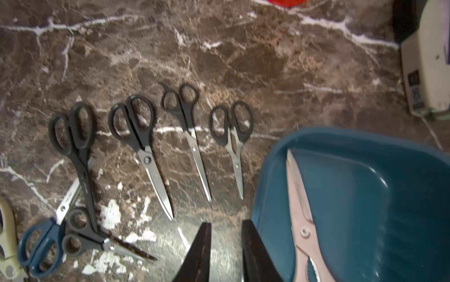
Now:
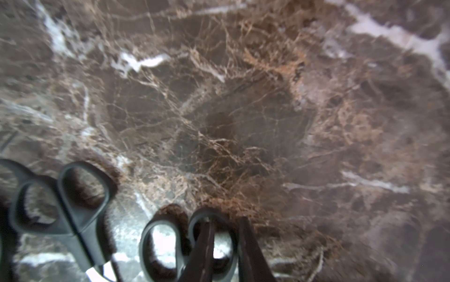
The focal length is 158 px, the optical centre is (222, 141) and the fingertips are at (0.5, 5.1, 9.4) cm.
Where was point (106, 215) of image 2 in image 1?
[193, 108]
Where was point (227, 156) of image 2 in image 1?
[247, 80]
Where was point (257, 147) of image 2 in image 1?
[260, 75]
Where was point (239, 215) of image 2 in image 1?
[253, 107]
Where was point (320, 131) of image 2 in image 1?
[291, 66]
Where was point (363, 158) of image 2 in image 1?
[314, 76]
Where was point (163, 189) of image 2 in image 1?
[218, 96]
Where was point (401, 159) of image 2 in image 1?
[335, 76]
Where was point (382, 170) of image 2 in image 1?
[325, 82]
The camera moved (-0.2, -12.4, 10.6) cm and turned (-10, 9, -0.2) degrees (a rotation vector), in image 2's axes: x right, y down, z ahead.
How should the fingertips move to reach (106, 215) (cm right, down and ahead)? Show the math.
In image 1: (193, 108)
Lens distortion: small
Corrected for the turn = (193, 108) rotated by (10, -9, 0.2) degrees = (164, 75)
Disparity in y = 75 − 215 = -140 px
Pixels from centre = 75 − 141 = -66 px
Depth = (focal length × move down − pixels from centre × move ahead) ÷ disparity = (158 × (-12.4) − (-66) × 10.6) ÷ (-140) = (-1959.2 − (-699.6)) ÷ (-140) = -1259.6 ÷ (-140) = 9.0 cm
Right of the camera ≈ -6.7 cm
Down from the camera ≈ 4.0 cm
Offset = (right, down, depth) − fingertips = (-6.7, 4.0, 9.0) − (0.5, 5.1, 9.4) = (-7.2, -1.1, -0.4) cm
Would the fingertips close on that exact spot? no
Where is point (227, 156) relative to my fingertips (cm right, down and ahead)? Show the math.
In image 1: (247, 80)
Lens distortion: small, but non-square pixels can throw off triangulation
Depth by eye ≈ 9.8 cm
Right of the camera = (x − centre x) × depth ÷ focal length = (227 − 222) × 9.8 ÷ 158 = 0.3 cm
Down from the camera = (y − centre y) × depth ÷ focal length = (156 − 141) × 9.8 ÷ 158 = 0.9 cm
Offset = (right, down, depth) − fingertips = (0.3, 0.9, 9.8) − (0.5, 5.1, 9.4) = (-0.2, -4.2, 0.4) cm
Would the fingertips close on that exact spot? no
